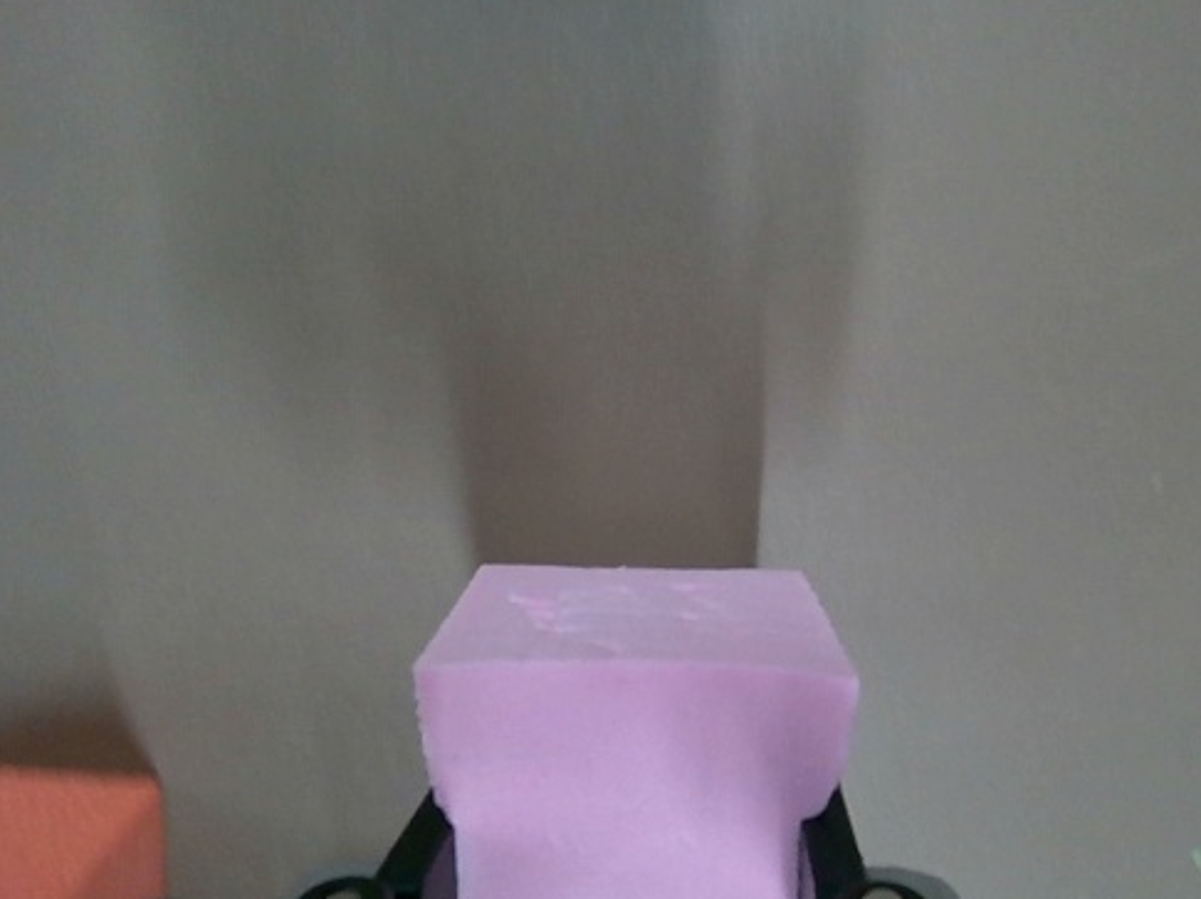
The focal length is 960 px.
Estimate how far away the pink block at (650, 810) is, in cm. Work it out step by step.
Actual span ≈ 5.5 cm
Opposite edges: (446, 810), (819, 810)
Span in pixels = 819 − 446 = 373 px
Depth = focal length × actual span / span in pixels = 960 × 5.5 / 373 = 14.2 cm
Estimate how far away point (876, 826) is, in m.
0.252
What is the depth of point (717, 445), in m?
0.221
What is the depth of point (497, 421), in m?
0.216
